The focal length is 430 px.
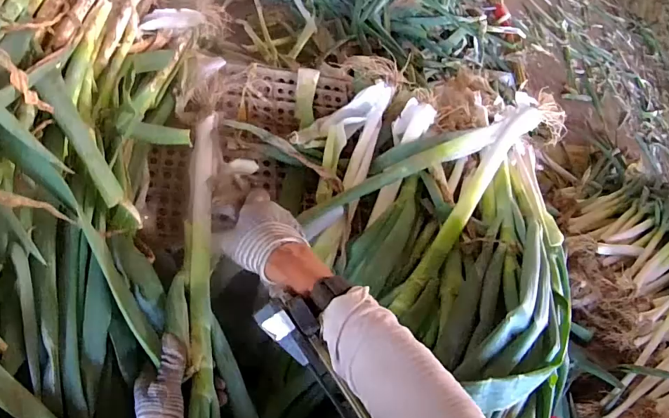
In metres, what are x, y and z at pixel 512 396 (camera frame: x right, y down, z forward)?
(0.207, 0.199, 0.415)

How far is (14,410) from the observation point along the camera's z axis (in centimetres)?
25.8

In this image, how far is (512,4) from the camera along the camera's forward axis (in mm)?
1702

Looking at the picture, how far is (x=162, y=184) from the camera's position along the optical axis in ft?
1.92

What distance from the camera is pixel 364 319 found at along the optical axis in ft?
1.24

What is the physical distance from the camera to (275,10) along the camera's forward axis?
118.0cm

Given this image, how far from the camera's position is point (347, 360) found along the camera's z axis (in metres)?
0.38

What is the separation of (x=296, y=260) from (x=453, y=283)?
243 mm

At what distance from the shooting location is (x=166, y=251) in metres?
0.55

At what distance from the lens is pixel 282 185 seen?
64.3cm

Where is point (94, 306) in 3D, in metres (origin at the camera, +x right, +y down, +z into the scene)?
(-0.234, 0.101, 0.376)

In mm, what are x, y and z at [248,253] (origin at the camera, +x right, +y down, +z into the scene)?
(-88, 46, 437)

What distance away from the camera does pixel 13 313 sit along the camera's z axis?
0.31m
